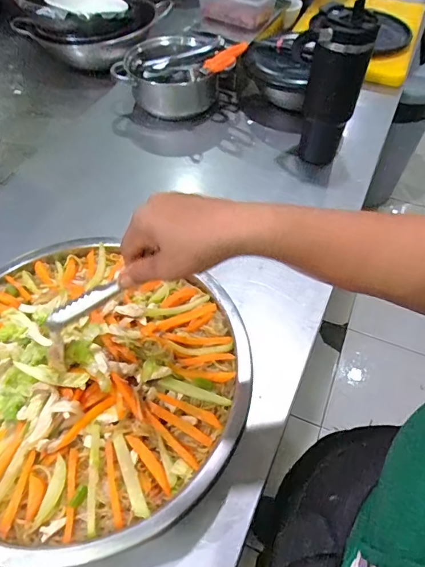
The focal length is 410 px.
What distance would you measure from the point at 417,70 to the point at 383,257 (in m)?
1.493

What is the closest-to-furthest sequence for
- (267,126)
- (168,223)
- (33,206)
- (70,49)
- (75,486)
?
(168,223), (75,486), (33,206), (267,126), (70,49)

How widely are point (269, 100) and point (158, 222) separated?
0.684 metres

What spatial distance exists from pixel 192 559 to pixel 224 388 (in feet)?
0.555

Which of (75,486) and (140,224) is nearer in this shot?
(140,224)

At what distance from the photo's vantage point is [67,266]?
55.9 cm

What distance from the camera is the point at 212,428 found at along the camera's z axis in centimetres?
42.7

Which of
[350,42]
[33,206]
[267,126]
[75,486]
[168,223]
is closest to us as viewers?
[168,223]

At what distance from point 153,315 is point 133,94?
57.5 centimetres

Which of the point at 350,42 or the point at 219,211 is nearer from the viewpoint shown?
the point at 219,211

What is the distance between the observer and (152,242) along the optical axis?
1.065 feet

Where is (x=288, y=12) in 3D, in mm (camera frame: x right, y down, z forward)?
(202, -723, 1103)

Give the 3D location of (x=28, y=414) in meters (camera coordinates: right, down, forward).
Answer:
(-0.181, 0.129, 0.406)

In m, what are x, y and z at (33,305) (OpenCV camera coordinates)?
(-0.216, 0.026, 0.497)

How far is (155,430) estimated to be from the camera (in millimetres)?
420

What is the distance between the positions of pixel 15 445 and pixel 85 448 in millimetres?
71

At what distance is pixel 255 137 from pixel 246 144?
3.2 centimetres

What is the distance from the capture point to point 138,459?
0.405 meters

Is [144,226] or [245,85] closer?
[144,226]

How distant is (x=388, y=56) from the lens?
0.954 metres

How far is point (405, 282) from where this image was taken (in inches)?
12.62

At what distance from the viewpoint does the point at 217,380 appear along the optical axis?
459 millimetres

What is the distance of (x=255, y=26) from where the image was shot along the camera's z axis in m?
0.922
